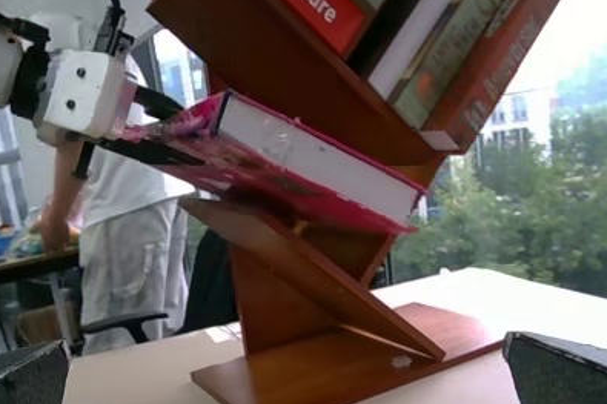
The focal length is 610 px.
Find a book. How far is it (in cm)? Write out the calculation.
Pixel: (455, 123)
Endpoints: (494, 19), (533, 43)
Apparent size = sqrt((533 - 494)^2 + (43 - 19)^2) = 46 px
Actual size: about 3.6 cm
Depth = focal length * actual size / apparent size = 610 * 3.6 / 46 = 47.7 cm
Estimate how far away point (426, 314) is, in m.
0.636
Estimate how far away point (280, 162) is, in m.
0.358
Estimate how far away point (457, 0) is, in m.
0.468
